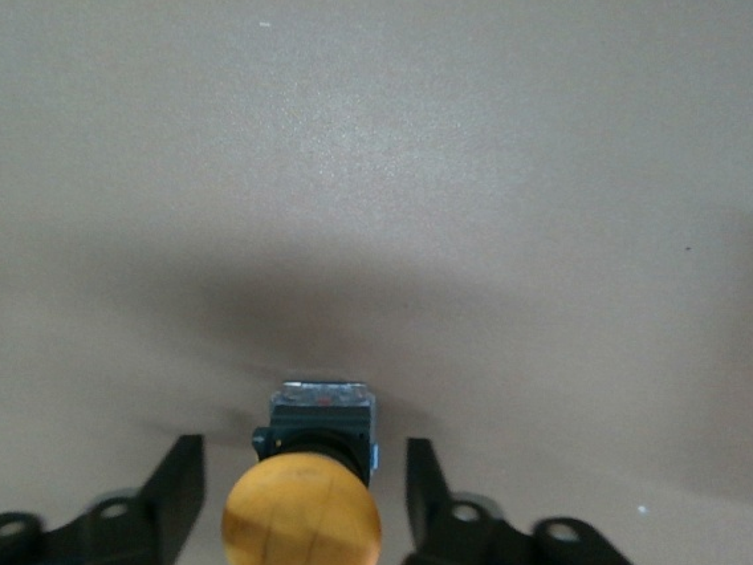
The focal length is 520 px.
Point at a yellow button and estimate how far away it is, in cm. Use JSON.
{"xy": [300, 520], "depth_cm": 12.0}
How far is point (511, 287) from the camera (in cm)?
19.5
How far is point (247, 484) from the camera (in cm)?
12.4
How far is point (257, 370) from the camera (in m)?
0.197
